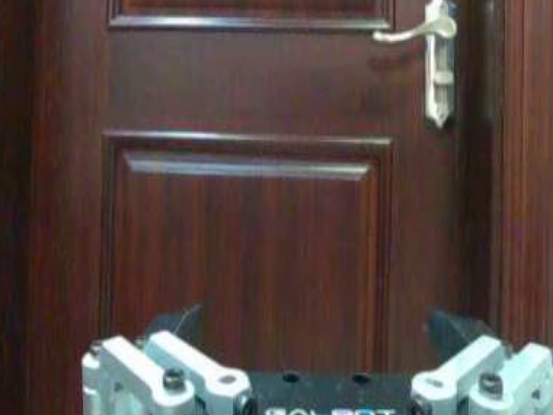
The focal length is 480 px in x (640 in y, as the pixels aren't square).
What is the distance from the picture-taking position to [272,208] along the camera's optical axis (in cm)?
72.7

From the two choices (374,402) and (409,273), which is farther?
(409,273)

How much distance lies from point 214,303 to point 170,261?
3.33 inches

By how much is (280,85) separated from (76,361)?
0.457 metres

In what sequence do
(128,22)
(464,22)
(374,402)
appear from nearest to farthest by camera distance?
(374,402) → (464,22) → (128,22)

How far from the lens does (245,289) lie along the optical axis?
2.412 feet

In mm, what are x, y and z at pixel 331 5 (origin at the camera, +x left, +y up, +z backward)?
(-85, 235, -709)

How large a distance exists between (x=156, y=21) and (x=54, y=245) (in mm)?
312

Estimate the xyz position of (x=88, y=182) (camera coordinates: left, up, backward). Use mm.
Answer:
(298, 31, -754)

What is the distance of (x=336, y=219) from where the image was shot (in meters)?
0.716

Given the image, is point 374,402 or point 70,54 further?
point 70,54

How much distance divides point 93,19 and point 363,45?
42.9cm

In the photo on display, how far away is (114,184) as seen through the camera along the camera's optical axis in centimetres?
75.0

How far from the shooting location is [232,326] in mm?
739

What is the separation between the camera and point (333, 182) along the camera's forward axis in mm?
715

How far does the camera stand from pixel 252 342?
2.417 ft

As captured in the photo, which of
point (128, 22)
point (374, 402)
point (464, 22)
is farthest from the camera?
point (128, 22)

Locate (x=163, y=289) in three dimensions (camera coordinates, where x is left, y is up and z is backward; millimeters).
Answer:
(175, -94, -749)

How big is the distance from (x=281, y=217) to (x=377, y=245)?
0.149 metres

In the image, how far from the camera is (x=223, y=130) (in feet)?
2.397

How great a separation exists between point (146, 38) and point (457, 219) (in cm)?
52.5

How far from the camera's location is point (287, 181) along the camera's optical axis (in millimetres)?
723
